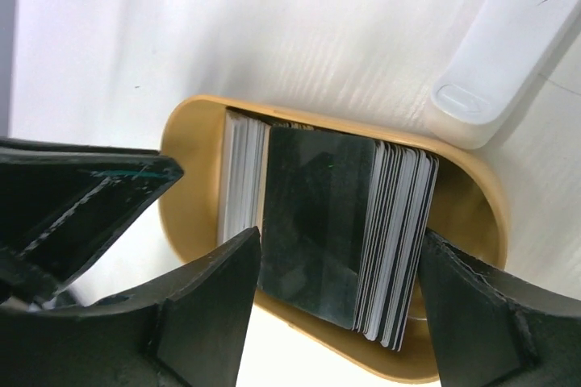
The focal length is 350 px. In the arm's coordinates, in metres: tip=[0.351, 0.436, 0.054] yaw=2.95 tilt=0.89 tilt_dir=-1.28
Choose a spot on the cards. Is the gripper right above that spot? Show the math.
Cards: at (323, 218)
Spot straight below the gripper: (337, 233)
Gap right in the image ≈ -0.006 m
Gap up in the image ≈ 0.007 m
Image right, in the arm's axes = (cos(yaw), sin(yaw)) = (cos(2.95), sin(2.95)) = (-0.982, 0.190)
Image up, in the arm's axes = (-sin(yaw), cos(yaw)) = (-0.190, -0.982)
Move = gap right · image right + gap up · image up = -0.006 · (-0.982, 0.190) + 0.007 · (-0.190, -0.982) = (0.005, -0.008) m
Target = tip + move = (0.351, 0.436) + (0.005, -0.008) = (0.356, 0.428) m
Length of the move = √(0.005² + (-0.008)²) = 0.009 m
Lined up (within 0.02 m)? 0.009 < 0.02, so yes
